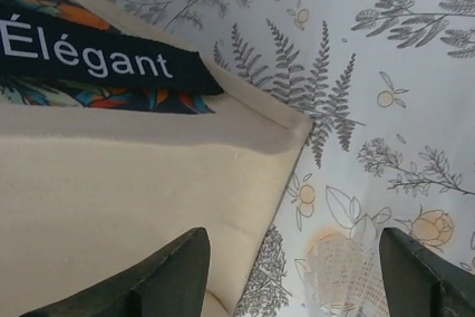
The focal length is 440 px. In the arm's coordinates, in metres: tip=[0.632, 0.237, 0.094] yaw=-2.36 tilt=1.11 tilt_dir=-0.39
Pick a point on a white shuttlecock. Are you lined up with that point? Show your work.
White shuttlecock: pixel (345, 297)
Going straight down, the gripper lands at: (393, 233)
Offset right in the image ≈ -0.029 m
Offset up in the image ≈ -0.033 m
Image right, in the arm's axes = (cos(yaw), sin(yaw)) = (cos(-2.36), sin(-2.36)) = (-0.710, -0.704)
Image up, in the arm's axes = (-sin(yaw), cos(yaw)) = (0.704, -0.710)
Move = offset right * image right + offset up * image up = -0.029 * (-0.710, -0.704) + (-0.033) * (0.704, -0.710) = (-0.003, 0.044) m
Goal = tip + move = (0.632, 0.237) + (-0.003, 0.044) = (0.629, 0.281) m
Length of the move = sqrt((-0.003)^2 + 0.044^2) = 0.044 m
Lined up (within 0.02 m)? 0.044 >= 0.02, so no
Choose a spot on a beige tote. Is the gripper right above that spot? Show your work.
Beige tote: pixel (55, 199)
Going straight down, the gripper lands at: (393, 233)
Offset right in the image ≈ -0.083 m
Offset up in the image ≈ 0.015 m
Image right, in the arm's axes = (cos(yaw), sin(yaw)) = (cos(-2.36), sin(-2.36)) = (-0.710, -0.704)
Image up, in the arm's axes = (-sin(yaw), cos(yaw)) = (0.704, -0.710)
Move = offset right * image right + offset up * image up = -0.083 * (-0.710, -0.704) + 0.015 * (0.704, -0.710) = (0.069, 0.048) m
Goal = tip + move = (0.632, 0.237) + (0.069, 0.048) = (0.701, 0.285) m
Length of the move = sqrt(0.069^2 + 0.048^2) = 0.084 m
Lined up (within 0.02 m)? 0.084 >= 0.02, so no
